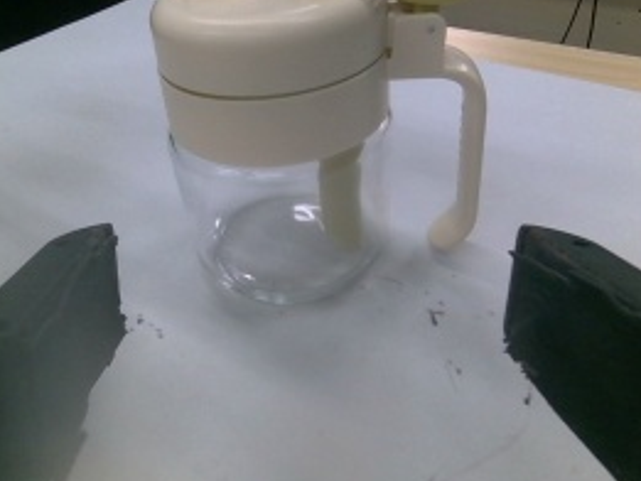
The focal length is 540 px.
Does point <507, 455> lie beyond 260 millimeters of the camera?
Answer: No
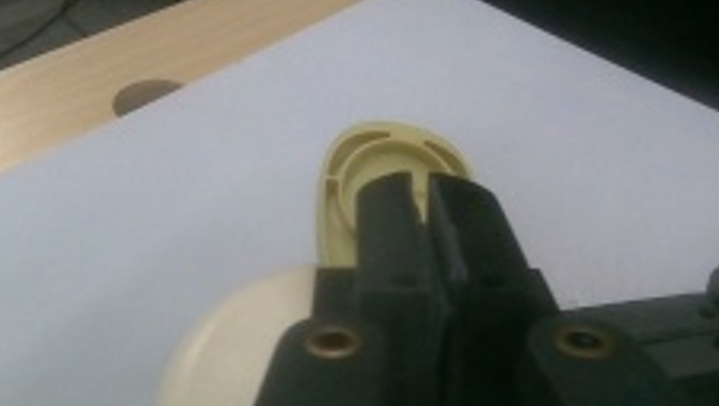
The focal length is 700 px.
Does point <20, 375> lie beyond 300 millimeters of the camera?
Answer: No
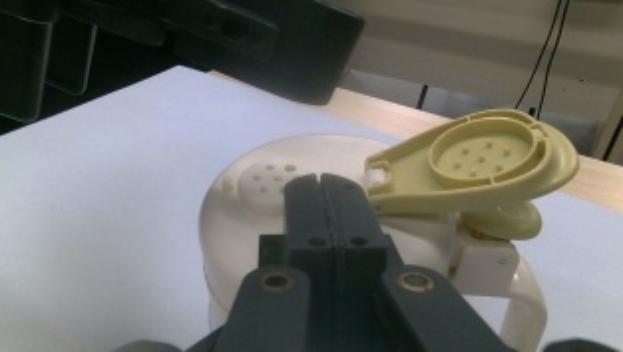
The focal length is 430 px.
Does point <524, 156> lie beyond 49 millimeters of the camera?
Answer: Yes
